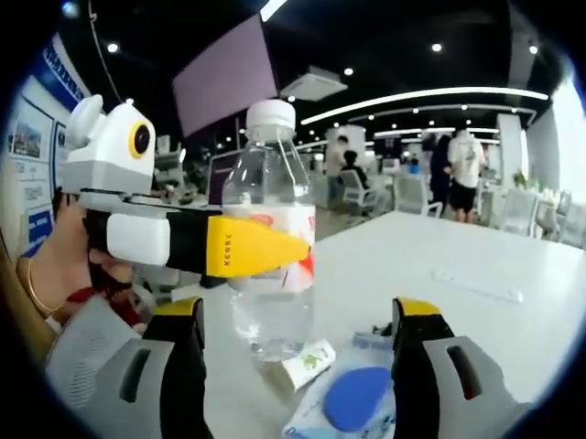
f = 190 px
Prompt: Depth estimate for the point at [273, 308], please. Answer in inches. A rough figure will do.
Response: About 4 in.

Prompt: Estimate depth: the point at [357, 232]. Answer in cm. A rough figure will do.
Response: About 80 cm.

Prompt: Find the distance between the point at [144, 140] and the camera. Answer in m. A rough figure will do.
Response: About 0.10 m.

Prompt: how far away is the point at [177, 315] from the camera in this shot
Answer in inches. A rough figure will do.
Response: About 3 in.

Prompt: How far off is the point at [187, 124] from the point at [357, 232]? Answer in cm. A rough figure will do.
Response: About 92 cm.

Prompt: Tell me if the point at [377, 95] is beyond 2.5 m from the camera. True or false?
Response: True.

